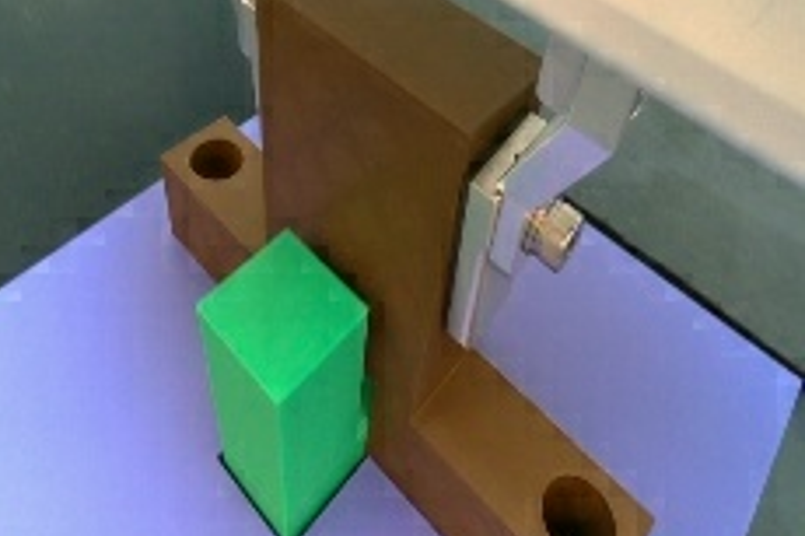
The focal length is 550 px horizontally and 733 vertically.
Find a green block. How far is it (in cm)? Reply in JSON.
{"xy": [285, 338], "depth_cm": 12.8}
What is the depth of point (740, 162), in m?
0.276
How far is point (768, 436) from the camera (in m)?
0.186
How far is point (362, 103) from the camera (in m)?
0.112
